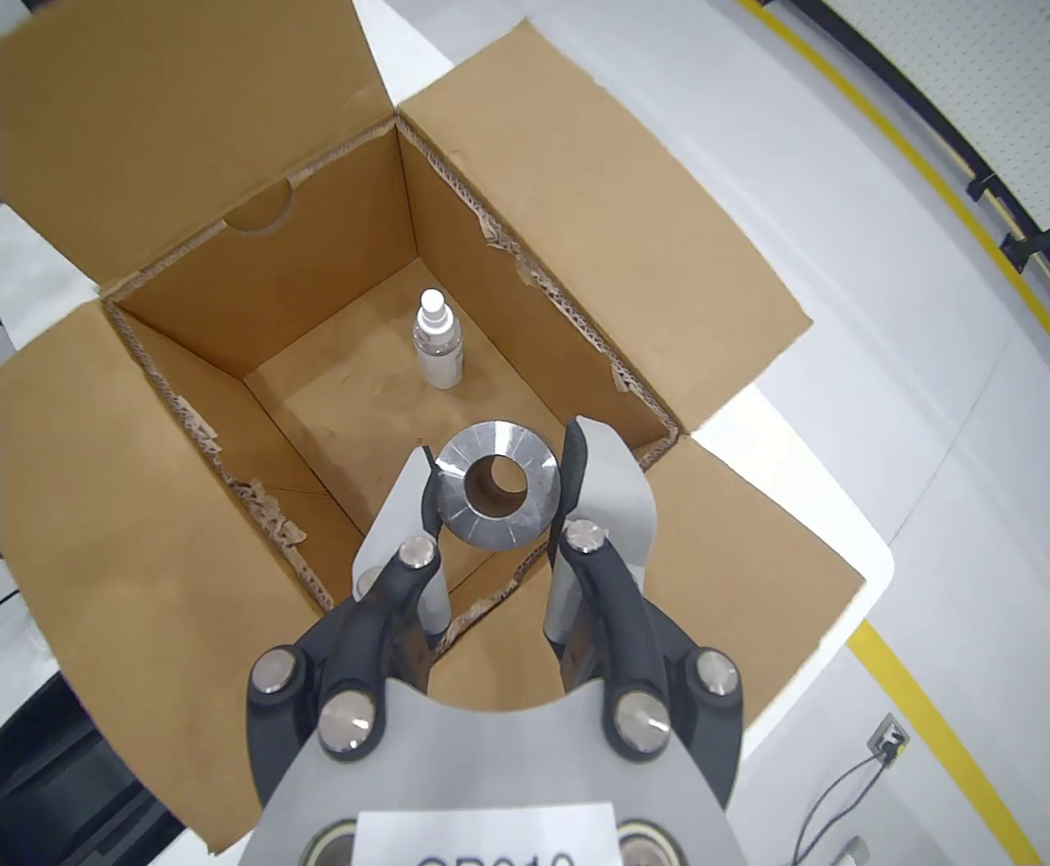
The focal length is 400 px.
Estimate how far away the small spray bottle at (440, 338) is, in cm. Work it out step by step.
Physical size ≈ 3.9 cm
Opposite edges: (413, 341), (462, 336)
Apparent size = √((462 − 413)² + (341 − 336)²) = 49 px
Distance from the camera = focal length × physical size / apparent size = 400 × 3.9 / 49 = 31.8 cm
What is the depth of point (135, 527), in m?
0.203
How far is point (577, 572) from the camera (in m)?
0.085
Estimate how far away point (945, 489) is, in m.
1.166
